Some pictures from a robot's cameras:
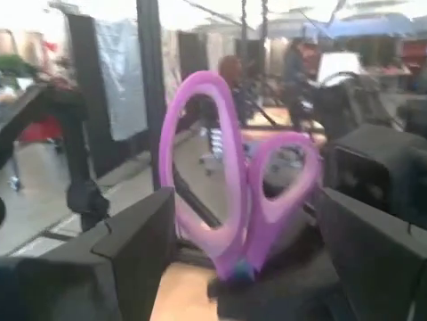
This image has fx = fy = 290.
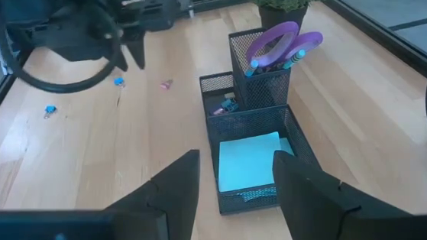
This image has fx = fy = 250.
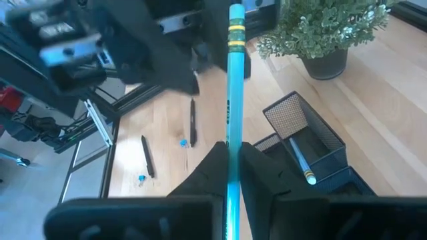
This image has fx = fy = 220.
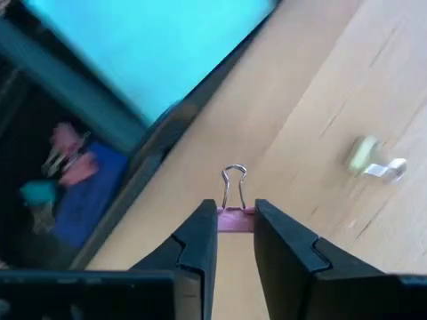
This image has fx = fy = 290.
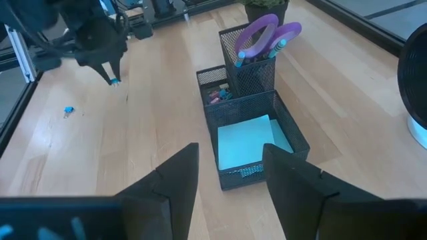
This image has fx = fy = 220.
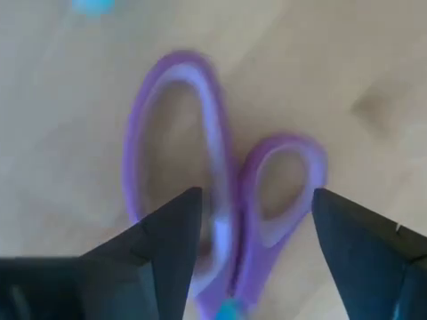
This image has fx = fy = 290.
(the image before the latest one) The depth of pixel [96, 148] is 35 cm.
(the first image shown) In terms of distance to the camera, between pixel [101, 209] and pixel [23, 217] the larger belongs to pixel [23, 217].
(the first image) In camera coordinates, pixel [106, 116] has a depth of 358 cm.
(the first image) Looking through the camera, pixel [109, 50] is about 340 cm away.
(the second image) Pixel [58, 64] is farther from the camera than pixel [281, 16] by 14 cm.
